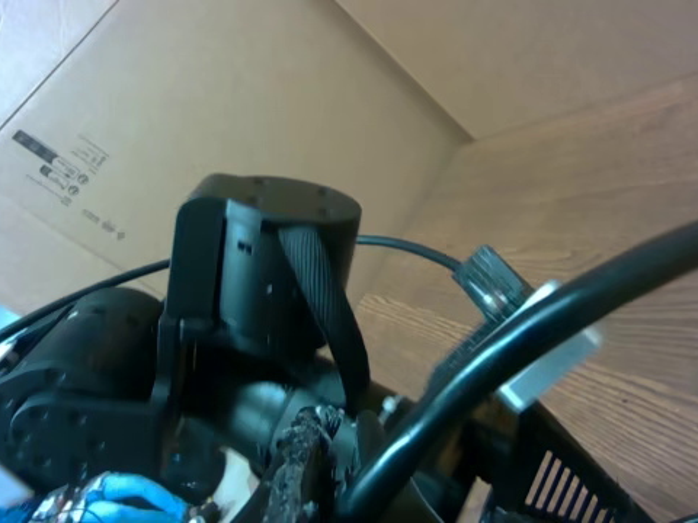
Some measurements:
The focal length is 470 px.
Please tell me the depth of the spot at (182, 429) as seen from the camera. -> around 8.2 in
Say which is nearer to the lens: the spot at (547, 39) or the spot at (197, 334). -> the spot at (197, 334)
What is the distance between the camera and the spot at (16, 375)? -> around 7.0 in
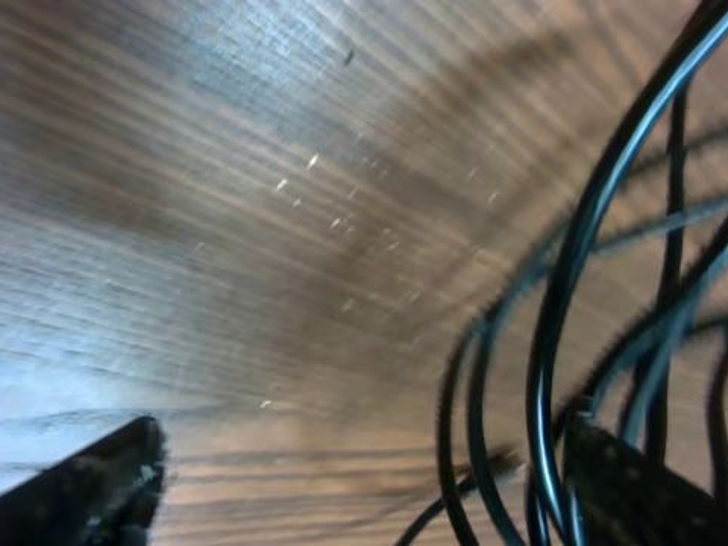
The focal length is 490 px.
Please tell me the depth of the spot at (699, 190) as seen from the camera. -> around 8.2 in
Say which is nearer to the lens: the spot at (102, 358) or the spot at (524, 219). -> the spot at (102, 358)
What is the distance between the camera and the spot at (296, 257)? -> around 5.7 in
